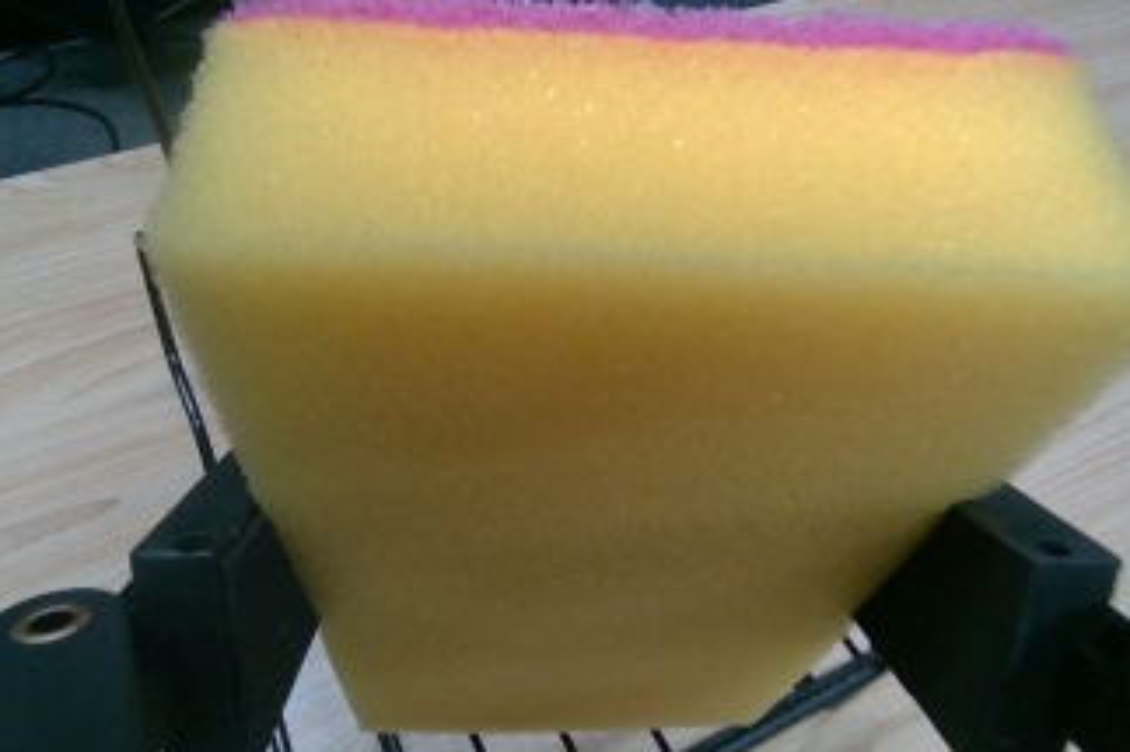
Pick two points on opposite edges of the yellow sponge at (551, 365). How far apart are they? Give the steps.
Real size ≈ 5.9 cm
Edge pixels: (197, 365), (1121, 365)
Size in pixels = 1121 - 197 = 924 px
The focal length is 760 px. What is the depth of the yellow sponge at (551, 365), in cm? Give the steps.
Distance = focal length × real size / size in pixels = 760 × 5.9 / 924 = 4.9 cm
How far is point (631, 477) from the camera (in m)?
0.06
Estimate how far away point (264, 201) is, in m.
0.04
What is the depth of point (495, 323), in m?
0.05
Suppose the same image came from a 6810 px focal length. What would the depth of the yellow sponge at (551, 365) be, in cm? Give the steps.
Distance = focal length × real size / size in pixels = 6810 × 5.9 / 924 = 43.5 cm
